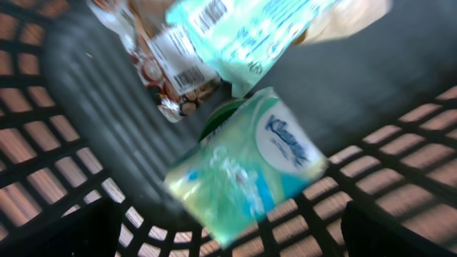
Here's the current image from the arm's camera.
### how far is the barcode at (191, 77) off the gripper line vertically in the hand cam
27mm up.

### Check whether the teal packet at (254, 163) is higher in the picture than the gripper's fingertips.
Yes.

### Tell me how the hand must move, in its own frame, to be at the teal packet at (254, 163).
13mm to the right / 6mm up / 26mm forward.

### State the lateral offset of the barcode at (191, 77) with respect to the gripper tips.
31mm to the left.

